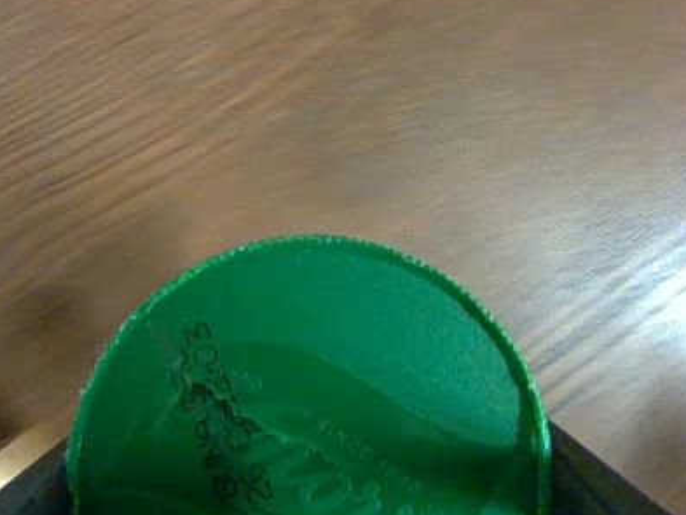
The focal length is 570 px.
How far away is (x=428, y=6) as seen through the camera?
23.3 cm

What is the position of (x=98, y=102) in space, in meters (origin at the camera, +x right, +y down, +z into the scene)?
(-0.093, -0.059, 0.210)

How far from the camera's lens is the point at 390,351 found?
0.251ft

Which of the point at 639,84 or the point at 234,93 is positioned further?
the point at 639,84

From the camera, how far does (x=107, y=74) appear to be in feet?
0.689

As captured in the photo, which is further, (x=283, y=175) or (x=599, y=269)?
(x=599, y=269)

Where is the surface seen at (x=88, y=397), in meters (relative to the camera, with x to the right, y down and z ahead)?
(-0.033, 0.018, 0.072)

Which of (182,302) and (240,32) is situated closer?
(182,302)

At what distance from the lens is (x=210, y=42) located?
21.7cm

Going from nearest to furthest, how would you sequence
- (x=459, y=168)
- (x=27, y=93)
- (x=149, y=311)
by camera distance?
(x=149, y=311), (x=27, y=93), (x=459, y=168)

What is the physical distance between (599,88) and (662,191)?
54mm

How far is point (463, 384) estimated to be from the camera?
0.077 meters

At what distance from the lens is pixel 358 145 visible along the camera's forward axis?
9.00 inches

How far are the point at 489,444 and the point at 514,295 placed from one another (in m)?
0.174

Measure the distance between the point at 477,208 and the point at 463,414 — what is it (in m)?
0.172

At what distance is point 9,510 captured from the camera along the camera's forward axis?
70 mm

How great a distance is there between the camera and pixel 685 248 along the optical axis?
25.7 centimetres

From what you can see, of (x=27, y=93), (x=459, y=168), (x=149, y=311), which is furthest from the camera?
(x=459, y=168)

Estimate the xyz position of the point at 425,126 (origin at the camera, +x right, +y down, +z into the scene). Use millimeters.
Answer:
(33, -54, 234)

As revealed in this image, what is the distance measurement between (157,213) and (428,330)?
0.532 feet

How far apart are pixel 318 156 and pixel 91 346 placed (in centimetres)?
11.4

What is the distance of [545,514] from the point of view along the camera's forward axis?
77 mm

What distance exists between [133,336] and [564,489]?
2.66 inches
